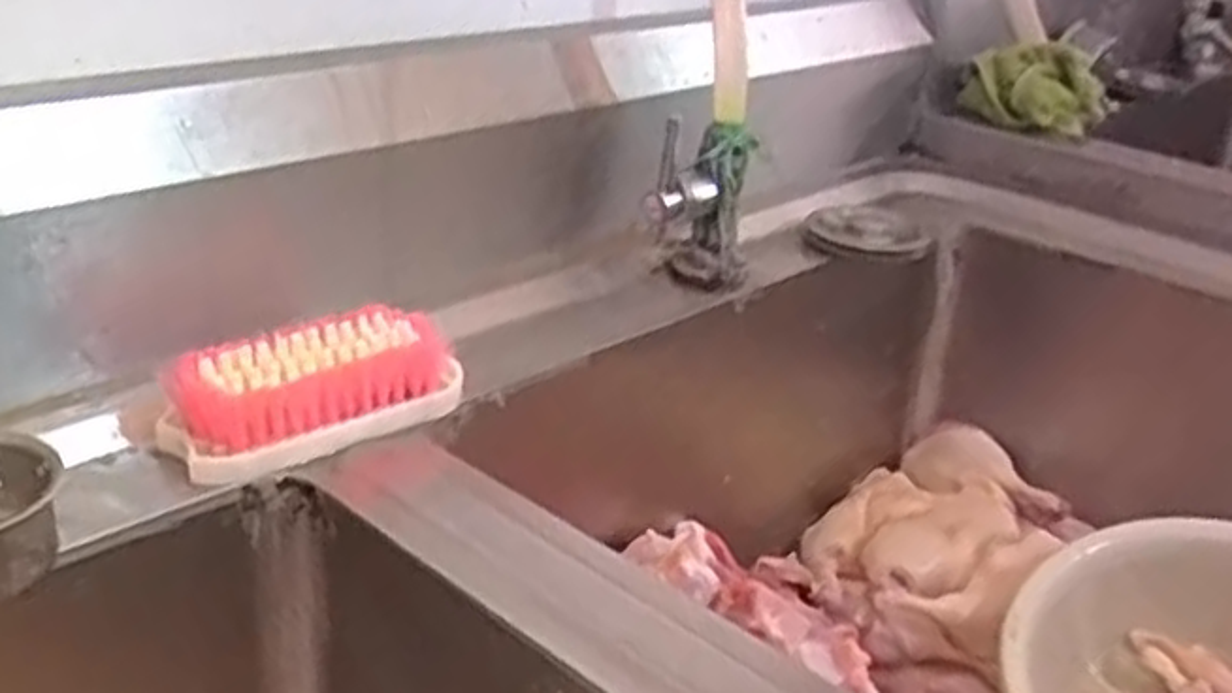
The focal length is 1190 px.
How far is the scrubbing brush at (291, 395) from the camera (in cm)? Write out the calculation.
Edges: (155, 445), (460, 363)
Real size across the view ≈ 14.2 cm
Size in the image = sqrt((460 - 155)^2 + (445 - 363)^2) = 316 px
Distance from the camera = focal length * real size / size in the image = 1190 * 14.2 / 316 = 53.5 cm
